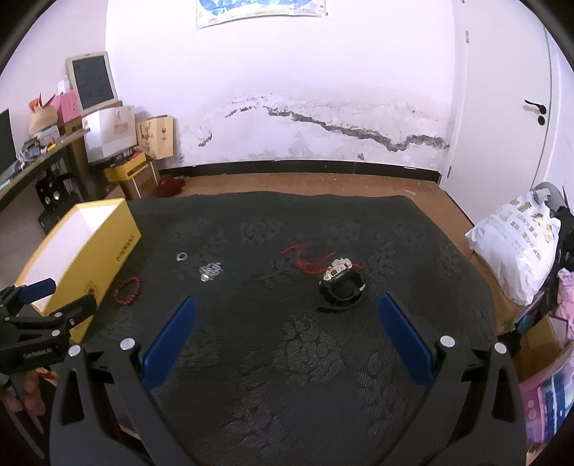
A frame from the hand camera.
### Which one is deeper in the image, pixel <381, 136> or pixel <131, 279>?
pixel <381, 136>

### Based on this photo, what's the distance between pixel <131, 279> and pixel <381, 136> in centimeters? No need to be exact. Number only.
171

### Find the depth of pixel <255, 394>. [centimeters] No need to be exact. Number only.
21

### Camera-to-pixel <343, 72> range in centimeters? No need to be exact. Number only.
117

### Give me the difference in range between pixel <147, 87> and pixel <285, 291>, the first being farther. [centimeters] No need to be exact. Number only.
87

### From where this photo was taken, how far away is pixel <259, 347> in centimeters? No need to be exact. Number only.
26

